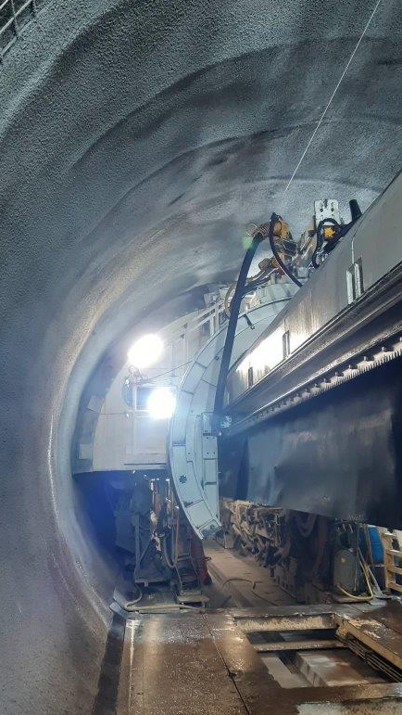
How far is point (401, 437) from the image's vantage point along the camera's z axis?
2170 mm

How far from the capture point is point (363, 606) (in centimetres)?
495

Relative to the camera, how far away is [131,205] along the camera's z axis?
3664 millimetres

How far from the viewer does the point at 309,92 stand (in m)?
3.55

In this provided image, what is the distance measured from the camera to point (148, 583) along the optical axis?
649cm

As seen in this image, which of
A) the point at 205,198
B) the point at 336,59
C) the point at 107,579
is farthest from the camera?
the point at 107,579

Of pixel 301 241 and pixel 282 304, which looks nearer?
pixel 301 241

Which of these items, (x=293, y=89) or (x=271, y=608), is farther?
(x=271, y=608)

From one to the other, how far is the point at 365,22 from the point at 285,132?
1033 millimetres

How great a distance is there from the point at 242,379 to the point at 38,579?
223 centimetres

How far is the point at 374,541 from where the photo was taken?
21.0 feet

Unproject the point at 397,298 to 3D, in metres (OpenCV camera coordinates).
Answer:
(0.60, -0.18, 1.79)

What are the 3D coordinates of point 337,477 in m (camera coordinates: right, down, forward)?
(0.66, 0.57, 2.91)

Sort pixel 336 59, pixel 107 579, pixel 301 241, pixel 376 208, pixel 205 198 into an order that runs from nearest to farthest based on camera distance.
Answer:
pixel 376 208 → pixel 336 59 → pixel 301 241 → pixel 205 198 → pixel 107 579

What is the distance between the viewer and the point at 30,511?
3.46 metres

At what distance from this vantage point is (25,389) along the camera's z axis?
10.6 feet

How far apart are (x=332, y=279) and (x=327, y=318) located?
18 centimetres

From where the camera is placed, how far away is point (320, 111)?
3.80m

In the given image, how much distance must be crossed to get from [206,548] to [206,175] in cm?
942

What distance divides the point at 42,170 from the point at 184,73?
3.15ft

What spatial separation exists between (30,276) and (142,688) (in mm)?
2278

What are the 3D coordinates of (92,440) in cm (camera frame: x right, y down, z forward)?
(-107, 80, 590)

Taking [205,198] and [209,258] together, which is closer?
[205,198]
